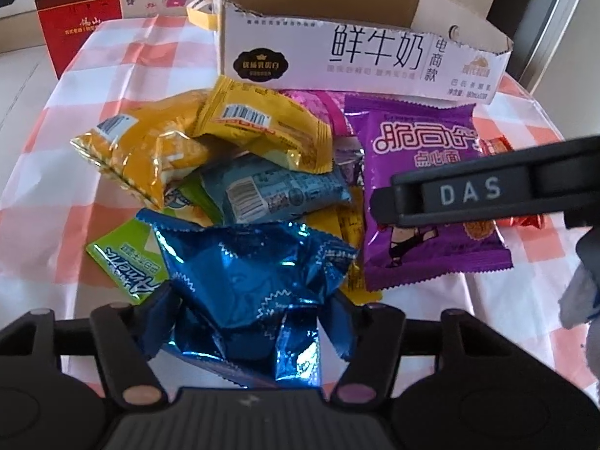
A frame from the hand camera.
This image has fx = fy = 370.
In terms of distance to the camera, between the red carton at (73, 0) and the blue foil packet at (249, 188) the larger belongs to the red carton.
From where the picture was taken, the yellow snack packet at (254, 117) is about 206 mm away.
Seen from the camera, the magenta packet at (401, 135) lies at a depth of 192 mm.
